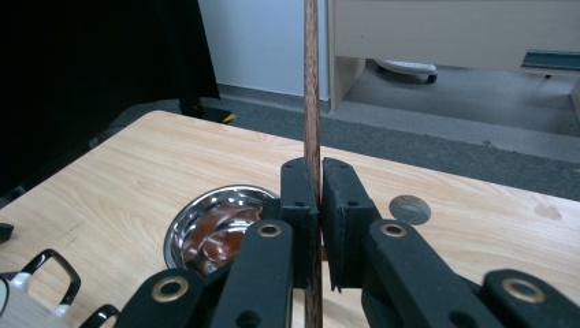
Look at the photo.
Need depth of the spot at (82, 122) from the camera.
134.7 cm
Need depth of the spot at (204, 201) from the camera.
35.4 cm
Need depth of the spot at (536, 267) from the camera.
30.0 cm
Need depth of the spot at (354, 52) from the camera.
143.3 cm
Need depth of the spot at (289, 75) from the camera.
167.3 cm
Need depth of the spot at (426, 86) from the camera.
177.1 cm
